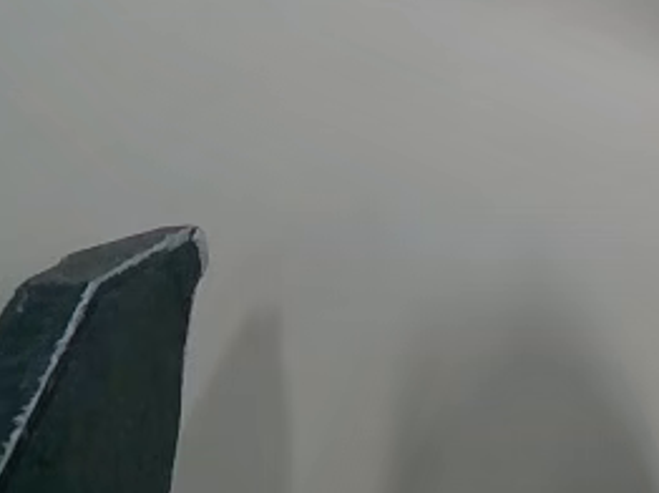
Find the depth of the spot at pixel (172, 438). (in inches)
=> Approx. 4.0 inches
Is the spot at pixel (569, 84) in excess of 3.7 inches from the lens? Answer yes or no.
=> Yes
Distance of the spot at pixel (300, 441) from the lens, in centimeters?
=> Approx. 11.7 centimeters
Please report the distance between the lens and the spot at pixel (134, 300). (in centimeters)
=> Approx. 8.6 centimeters
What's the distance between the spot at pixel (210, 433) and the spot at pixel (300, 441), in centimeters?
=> Approx. 1.0 centimeters
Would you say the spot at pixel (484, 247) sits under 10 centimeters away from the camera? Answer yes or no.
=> No
